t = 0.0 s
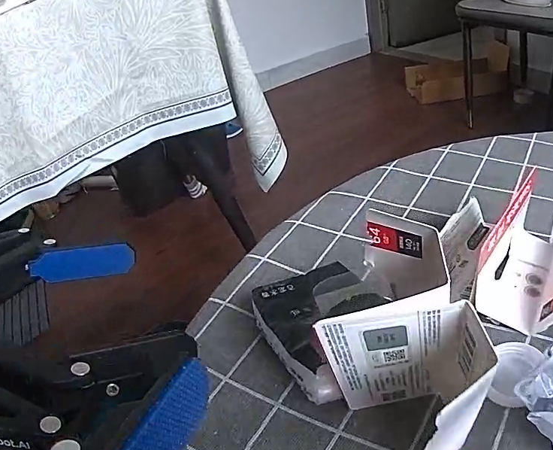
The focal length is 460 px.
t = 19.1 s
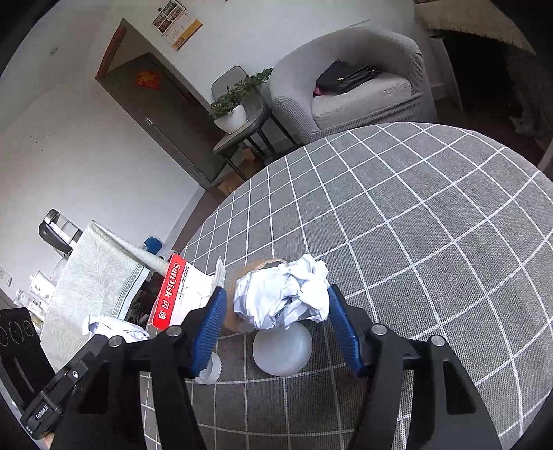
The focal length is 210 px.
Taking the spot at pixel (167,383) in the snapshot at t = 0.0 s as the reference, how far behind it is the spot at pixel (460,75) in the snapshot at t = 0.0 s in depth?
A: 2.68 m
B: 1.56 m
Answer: B
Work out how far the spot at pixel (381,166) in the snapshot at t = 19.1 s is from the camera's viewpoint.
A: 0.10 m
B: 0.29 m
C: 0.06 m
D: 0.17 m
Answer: D
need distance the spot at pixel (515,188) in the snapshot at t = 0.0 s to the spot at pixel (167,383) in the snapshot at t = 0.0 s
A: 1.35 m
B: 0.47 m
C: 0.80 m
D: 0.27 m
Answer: D
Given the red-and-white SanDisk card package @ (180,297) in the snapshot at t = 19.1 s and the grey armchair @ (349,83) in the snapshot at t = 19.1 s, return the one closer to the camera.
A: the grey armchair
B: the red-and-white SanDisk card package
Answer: B
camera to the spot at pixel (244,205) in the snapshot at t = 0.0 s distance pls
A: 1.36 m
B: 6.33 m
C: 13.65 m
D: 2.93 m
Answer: A
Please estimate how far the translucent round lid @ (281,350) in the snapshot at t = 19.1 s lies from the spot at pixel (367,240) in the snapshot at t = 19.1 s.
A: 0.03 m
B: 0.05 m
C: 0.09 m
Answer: C
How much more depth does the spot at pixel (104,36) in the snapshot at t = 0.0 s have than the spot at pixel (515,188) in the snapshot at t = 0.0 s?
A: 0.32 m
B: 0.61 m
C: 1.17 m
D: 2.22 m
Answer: A
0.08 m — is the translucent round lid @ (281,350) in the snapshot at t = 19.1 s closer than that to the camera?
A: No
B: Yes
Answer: A
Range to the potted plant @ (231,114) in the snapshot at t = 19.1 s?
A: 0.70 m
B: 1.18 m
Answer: B
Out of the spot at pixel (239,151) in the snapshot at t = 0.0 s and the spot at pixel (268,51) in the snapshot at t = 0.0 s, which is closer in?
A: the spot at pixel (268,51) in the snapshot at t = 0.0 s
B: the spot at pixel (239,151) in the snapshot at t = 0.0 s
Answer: B
